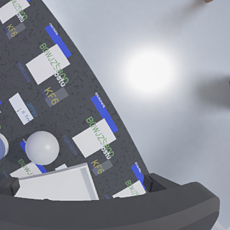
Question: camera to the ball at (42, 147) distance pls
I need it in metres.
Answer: 0.188m.

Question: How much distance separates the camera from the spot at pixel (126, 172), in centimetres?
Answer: 28.7cm.

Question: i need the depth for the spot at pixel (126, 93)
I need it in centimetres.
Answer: 106.2cm.

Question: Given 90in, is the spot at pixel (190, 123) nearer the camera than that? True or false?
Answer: True.

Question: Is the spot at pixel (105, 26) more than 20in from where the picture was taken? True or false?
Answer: True.

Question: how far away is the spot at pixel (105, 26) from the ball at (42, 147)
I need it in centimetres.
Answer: 105.8cm.

